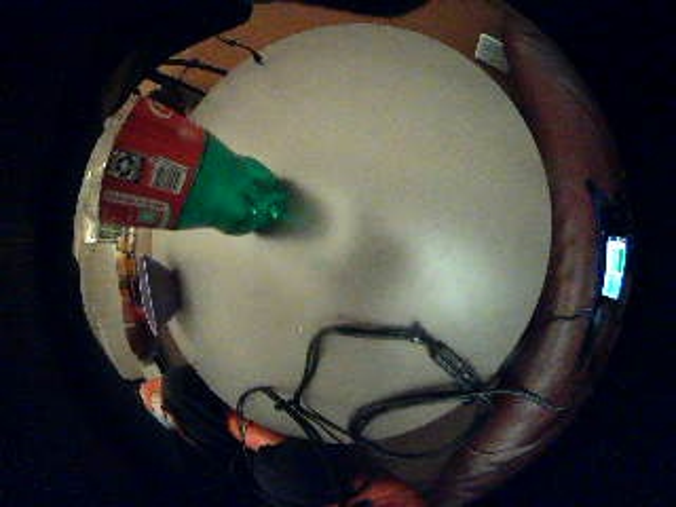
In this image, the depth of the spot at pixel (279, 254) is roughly 14 cm.
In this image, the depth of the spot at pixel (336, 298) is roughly 13 cm.
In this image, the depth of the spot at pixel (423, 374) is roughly 10 cm.
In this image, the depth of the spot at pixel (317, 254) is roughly 13 cm.
